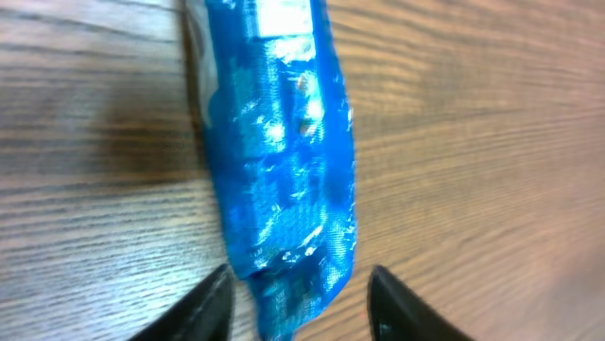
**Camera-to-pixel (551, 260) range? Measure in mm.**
Around 313 millimeters.

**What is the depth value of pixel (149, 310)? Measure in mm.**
Around 132 millimeters.

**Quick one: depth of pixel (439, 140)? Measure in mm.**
Around 192 millimeters.

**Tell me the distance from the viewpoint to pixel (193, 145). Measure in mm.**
Around 124 millimeters.

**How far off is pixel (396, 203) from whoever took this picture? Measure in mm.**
Around 187 millimeters.

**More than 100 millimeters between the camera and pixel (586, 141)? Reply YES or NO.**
YES.

